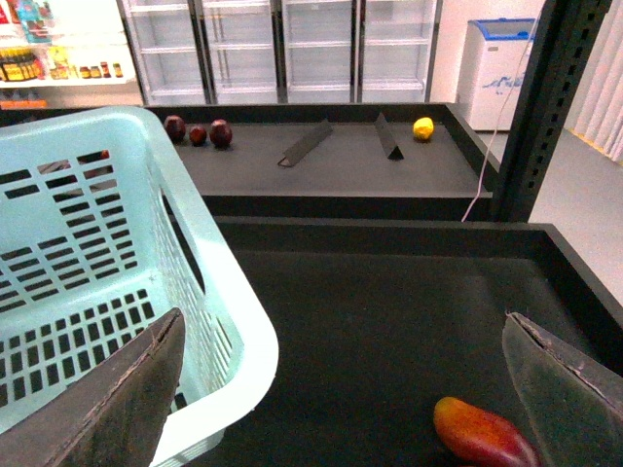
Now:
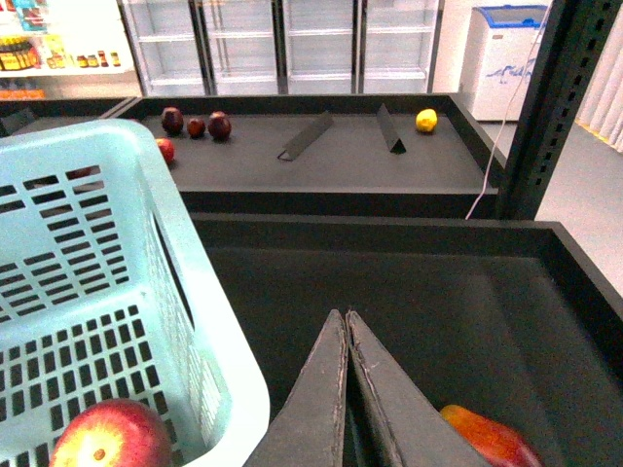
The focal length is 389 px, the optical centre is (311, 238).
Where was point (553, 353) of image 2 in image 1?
hidden
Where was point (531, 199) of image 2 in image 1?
[523, 202]
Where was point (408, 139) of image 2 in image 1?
[405, 146]
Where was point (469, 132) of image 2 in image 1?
[465, 140]
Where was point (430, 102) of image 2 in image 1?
[427, 111]
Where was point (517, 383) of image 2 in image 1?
[511, 377]
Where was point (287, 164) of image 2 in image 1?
[287, 170]
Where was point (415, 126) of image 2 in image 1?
[412, 134]
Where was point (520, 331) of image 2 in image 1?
hidden
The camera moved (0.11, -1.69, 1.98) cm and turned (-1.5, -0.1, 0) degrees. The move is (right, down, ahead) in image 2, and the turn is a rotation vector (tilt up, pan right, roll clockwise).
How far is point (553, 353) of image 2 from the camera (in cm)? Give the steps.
Same point in image 1: hidden, so can't triangulate
Depth ≈ 57.1 cm
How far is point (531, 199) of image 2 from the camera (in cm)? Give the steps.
Same point in image 1: (523, 202)
Lens distortion: small
With the camera's turn undone = (523, 202) rotated by (1.5, 0.1, 0) degrees = (524, 192)
Parallax in x = 524 - 531 = -7 px, too small to triangulate
Depth ≈ 75.8 cm
